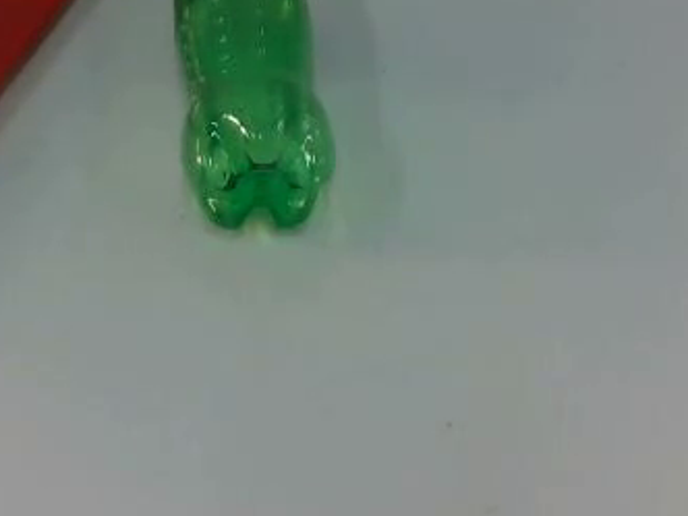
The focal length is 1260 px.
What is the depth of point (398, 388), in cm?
46.0
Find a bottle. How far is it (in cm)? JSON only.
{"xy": [258, 150], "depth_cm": 47.8}
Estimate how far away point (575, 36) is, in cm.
58.5
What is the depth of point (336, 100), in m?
0.56
